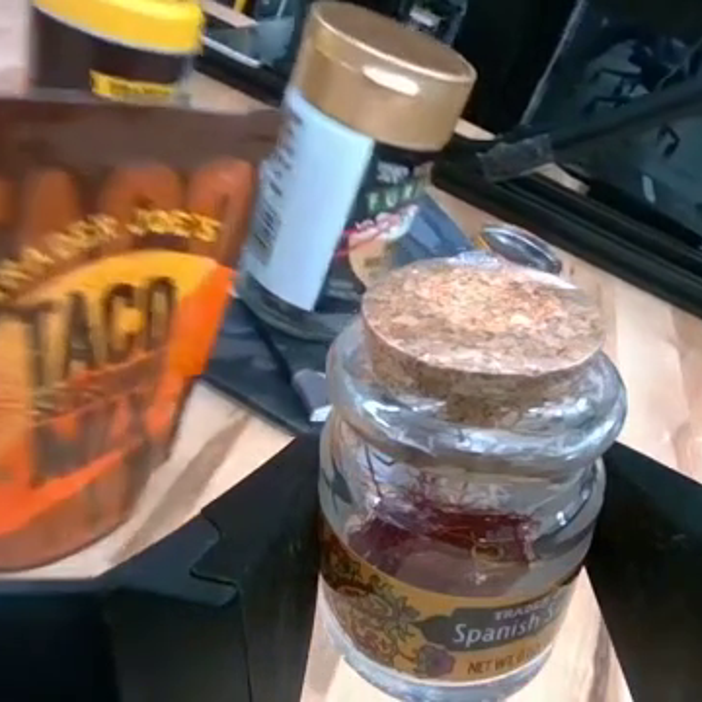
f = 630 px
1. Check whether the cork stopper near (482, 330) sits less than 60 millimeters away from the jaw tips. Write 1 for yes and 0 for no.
1
